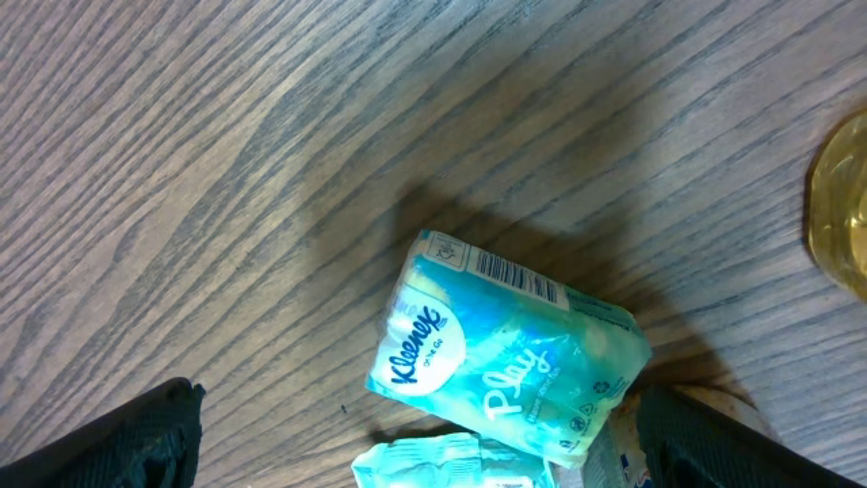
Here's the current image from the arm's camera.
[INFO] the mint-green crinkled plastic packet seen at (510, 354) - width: 74 millimetres.
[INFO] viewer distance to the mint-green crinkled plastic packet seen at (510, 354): 127 millimetres.
